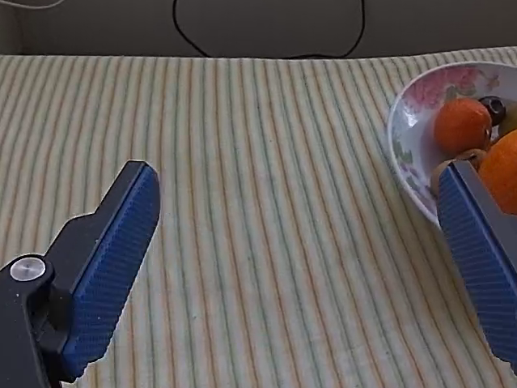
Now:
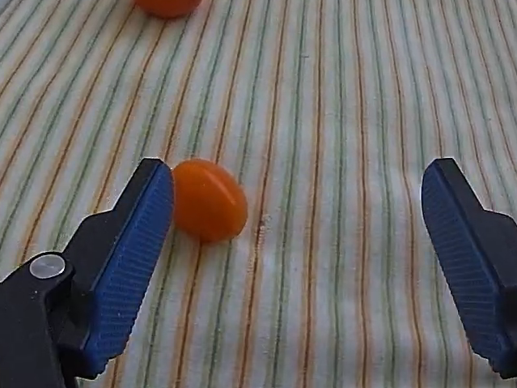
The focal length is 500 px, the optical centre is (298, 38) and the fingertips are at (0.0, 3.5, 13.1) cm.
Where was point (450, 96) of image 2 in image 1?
[149, 301]
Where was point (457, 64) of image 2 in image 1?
[165, 259]
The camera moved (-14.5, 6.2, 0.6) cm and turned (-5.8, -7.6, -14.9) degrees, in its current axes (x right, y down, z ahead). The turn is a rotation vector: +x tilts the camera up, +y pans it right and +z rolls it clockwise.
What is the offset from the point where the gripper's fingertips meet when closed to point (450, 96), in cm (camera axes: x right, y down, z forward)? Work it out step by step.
Match in image 1: (149, 301)
Lens distortion: too large to triangulate
Depth ≈ 22.9 cm
Right of the camera ≈ 7.2 cm
Down from the camera ≈ 2.8 cm
Offset = (right, down, depth) - fingertips = (7.2, 2.8, 22.9) - (0.0, 3.5, 13.1) = (7.2, -0.7, 9.8) cm
If I closed now, would that point be between the fingertips? no
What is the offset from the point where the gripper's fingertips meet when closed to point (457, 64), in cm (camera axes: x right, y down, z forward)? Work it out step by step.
Match in image 1: (165, 259)
Lens distortion: too large to triangulate
Depth ≈ 24.9 cm
Right of the camera ≈ 8.2 cm
Down from the camera ≈ 1.3 cm
Offset = (right, down, depth) - fingertips = (8.2, 1.3, 24.9) - (0.0, 3.5, 13.1) = (8.2, -2.2, 11.8) cm
If I closed now, would that point be between the fingertips? no
